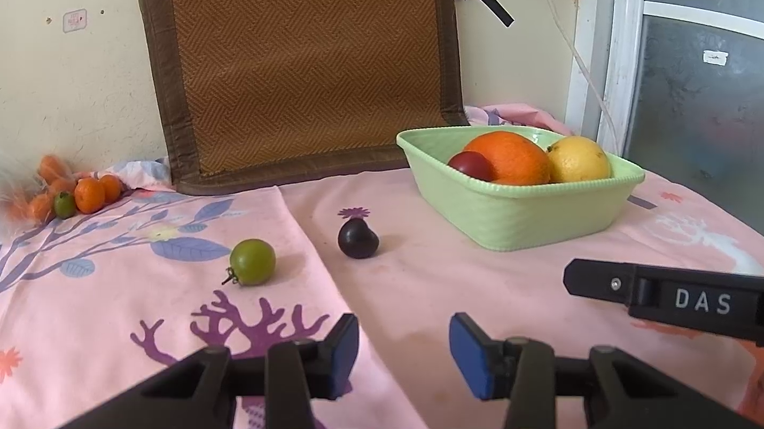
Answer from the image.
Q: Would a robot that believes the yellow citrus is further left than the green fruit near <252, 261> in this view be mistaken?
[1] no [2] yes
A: [2]
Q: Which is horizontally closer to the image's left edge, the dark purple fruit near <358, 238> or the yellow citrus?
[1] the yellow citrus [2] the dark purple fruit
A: [2]
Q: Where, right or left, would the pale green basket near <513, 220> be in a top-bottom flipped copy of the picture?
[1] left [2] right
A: [2]
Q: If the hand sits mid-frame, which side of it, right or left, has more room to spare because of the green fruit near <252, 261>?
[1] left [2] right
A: [2]
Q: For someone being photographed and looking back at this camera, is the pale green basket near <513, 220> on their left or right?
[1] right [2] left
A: [2]
